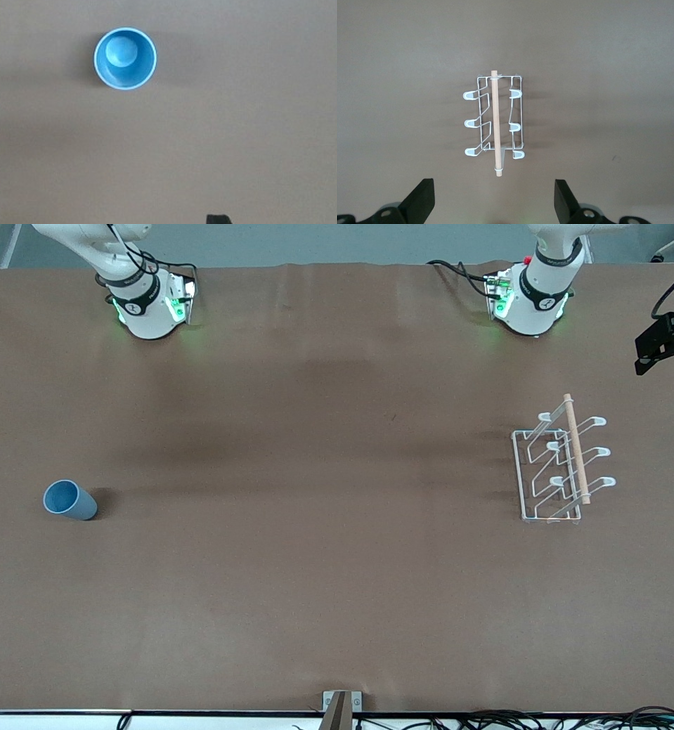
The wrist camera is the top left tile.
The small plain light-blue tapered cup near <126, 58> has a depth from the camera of 24.6 inches.
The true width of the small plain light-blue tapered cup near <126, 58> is 3.5 inches.
